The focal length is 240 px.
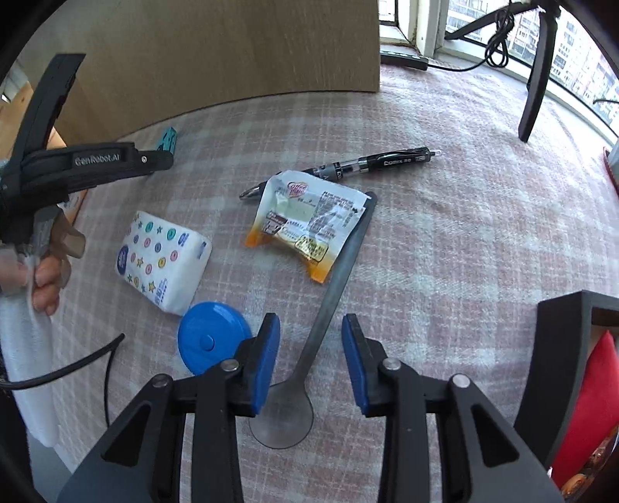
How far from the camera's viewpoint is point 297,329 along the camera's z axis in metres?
0.13

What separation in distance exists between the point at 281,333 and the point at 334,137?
5.65 inches

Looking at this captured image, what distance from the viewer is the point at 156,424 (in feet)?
0.14

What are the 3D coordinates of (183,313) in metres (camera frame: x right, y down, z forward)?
(-0.085, 0.037, 0.140)

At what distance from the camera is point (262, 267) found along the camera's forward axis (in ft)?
0.47

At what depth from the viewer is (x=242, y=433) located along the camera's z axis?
11.7 cm

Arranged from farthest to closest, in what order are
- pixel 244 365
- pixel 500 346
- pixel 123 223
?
pixel 123 223 > pixel 500 346 > pixel 244 365

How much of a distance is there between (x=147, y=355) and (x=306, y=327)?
12.7 centimetres

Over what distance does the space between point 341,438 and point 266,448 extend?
4.7 cm

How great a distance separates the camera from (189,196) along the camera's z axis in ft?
0.56

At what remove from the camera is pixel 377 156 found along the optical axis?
143mm

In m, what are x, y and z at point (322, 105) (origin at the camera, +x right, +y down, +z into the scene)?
(0.011, -0.136, 0.179)

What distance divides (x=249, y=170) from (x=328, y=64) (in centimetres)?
12.0

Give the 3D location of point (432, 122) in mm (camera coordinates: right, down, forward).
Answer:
(104, -115, 159)

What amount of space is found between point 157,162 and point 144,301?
4.51 inches

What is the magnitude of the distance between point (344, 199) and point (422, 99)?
146mm

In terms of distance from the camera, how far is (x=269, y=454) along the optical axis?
0.11 metres

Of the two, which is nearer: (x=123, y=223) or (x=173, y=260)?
(x=173, y=260)

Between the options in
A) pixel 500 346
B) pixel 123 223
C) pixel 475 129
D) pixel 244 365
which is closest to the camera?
pixel 244 365

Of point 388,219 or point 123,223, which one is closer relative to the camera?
point 388,219

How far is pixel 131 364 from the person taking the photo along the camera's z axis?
0.14m

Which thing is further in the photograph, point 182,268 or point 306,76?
point 306,76

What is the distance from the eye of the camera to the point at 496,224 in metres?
0.13
